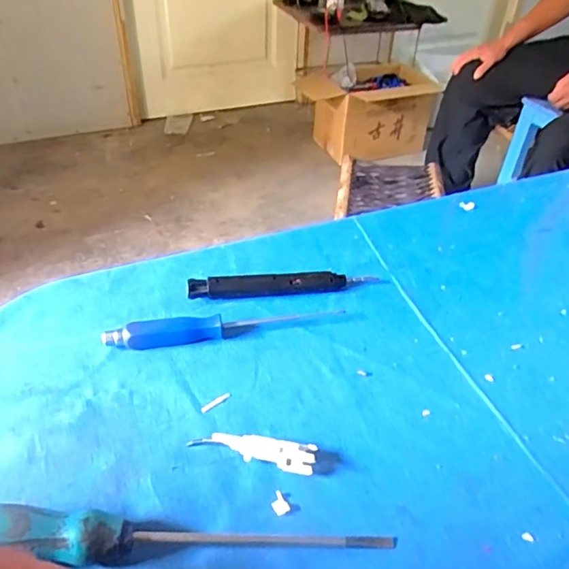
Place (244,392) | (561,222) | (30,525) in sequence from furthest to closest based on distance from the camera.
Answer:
(561,222), (244,392), (30,525)

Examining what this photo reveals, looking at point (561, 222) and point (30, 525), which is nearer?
point (30, 525)

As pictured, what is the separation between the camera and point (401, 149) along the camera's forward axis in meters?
2.045

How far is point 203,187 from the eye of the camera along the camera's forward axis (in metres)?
1.892

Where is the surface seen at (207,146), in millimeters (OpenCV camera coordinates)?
(-307, -552, 2154)

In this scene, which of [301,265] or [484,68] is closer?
[301,265]

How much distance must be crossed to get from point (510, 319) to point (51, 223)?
5.019 ft

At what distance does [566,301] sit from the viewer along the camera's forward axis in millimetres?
482

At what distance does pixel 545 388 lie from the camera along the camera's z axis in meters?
0.403

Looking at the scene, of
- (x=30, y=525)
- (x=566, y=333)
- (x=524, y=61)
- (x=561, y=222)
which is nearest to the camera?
(x=30, y=525)

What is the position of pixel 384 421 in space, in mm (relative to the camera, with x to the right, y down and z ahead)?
(70, 96, 377)

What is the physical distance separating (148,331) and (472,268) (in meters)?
0.307

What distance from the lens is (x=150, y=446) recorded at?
35.6 cm

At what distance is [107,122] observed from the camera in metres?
2.125

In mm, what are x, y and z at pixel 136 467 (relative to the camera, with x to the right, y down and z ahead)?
(-95, 117, 344)

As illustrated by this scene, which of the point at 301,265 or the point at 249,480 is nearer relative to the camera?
the point at 249,480

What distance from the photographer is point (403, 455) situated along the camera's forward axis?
357 mm

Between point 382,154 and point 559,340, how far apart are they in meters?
1.696

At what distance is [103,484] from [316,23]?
205.5 centimetres

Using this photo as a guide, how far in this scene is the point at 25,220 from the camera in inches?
66.23

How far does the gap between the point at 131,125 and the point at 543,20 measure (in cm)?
150.6

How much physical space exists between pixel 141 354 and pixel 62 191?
1.538m

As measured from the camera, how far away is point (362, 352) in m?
0.426
